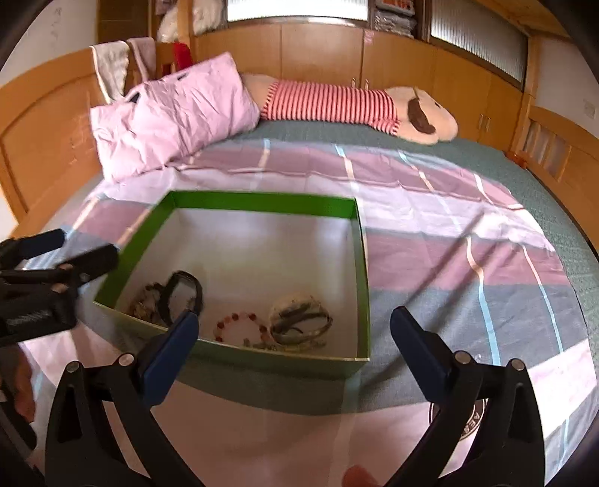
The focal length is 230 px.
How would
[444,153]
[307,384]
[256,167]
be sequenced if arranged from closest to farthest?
[307,384], [256,167], [444,153]

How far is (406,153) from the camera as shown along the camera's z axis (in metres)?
0.585

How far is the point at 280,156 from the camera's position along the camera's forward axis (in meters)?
0.556

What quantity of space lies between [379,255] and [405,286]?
0.199 feet

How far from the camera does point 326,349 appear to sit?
0.217m

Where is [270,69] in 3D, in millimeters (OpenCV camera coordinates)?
(-119, -848, 877)

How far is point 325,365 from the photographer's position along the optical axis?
0.526 ft

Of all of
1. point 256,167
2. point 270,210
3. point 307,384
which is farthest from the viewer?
point 256,167

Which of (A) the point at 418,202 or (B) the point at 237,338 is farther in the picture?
(A) the point at 418,202

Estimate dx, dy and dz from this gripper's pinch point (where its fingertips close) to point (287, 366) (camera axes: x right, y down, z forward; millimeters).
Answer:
(-8, 67, 46)

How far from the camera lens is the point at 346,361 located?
0.493ft

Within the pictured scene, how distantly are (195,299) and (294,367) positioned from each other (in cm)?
13.8

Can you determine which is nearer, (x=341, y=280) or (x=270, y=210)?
(x=341, y=280)

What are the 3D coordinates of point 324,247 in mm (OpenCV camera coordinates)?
(41, 5, 325)

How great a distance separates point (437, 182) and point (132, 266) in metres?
0.650

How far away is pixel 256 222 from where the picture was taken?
0.332 m

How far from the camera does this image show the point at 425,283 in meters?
0.278

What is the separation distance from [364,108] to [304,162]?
1.564 ft

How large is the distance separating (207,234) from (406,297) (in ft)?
0.992

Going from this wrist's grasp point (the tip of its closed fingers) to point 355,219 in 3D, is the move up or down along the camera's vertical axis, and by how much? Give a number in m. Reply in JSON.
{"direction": "up", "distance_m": 0.067}

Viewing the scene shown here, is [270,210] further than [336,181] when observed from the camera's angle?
No

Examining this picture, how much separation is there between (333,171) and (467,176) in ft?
1.352

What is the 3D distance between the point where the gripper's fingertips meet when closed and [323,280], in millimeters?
162

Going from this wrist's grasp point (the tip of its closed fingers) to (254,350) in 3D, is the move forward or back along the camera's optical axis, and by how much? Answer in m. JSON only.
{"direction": "forward", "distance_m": 0.024}

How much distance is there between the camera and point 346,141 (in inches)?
26.17

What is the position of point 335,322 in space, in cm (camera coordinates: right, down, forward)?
(4.4, 8.6, 24.2)

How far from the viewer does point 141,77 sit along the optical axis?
542mm
